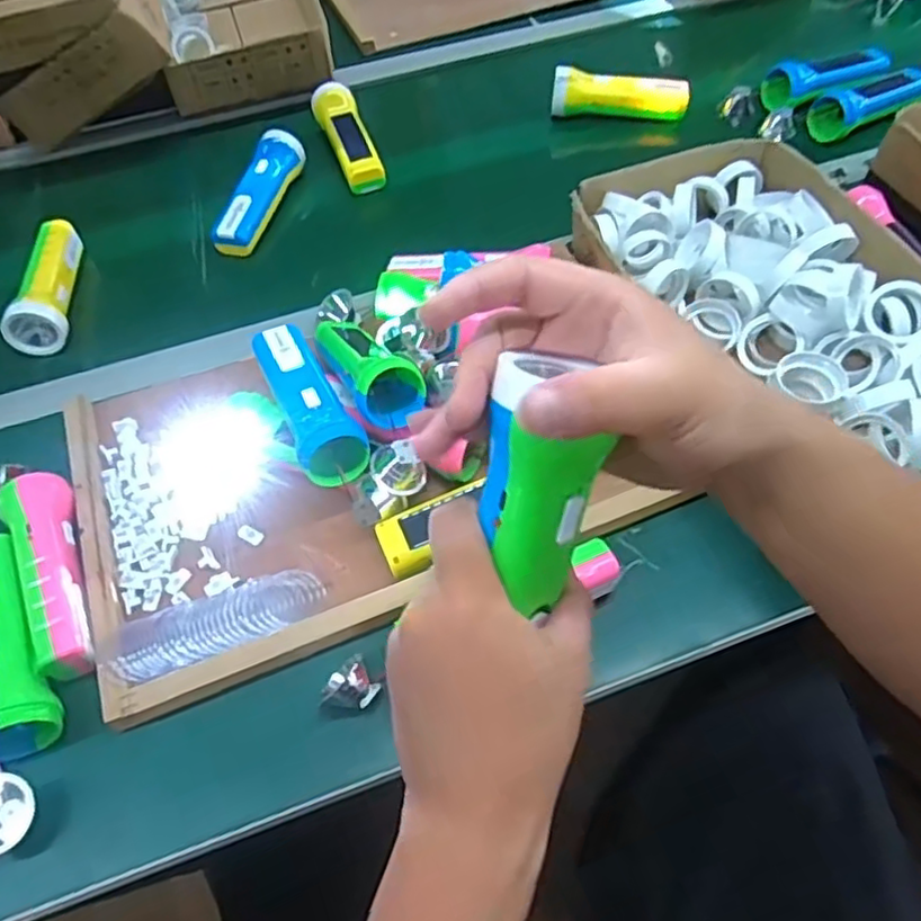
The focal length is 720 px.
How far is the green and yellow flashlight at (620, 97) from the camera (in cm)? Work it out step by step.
Edge pixels: (552, 91), (690, 96)
Actual span ≈ 16.4 cm
Span in the image = √((690 − 552)² + (96 − 91)²) = 138 px
Distance from the camera = focal length × actual span / span in the image = 720 × 16.4 / 138 = 85.6 cm
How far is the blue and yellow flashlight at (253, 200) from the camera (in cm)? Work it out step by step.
Edge pixels: (290, 133), (226, 256)
Actual span ≈ 15.3 cm
Span in the image = √((290 − 226)² + (256 − 133)²) = 139 px
Distance from the camera = focal length × actual span / span in the image = 720 × 15.3 / 139 = 79.3 cm
